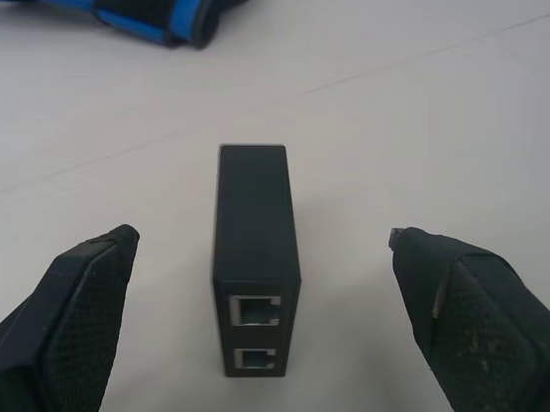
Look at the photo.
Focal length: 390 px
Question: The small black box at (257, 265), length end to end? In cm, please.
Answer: 6.7 centimetres

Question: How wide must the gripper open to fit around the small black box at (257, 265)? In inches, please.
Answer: 0.7 inches

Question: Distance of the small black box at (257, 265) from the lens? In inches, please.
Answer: 3.4 inches

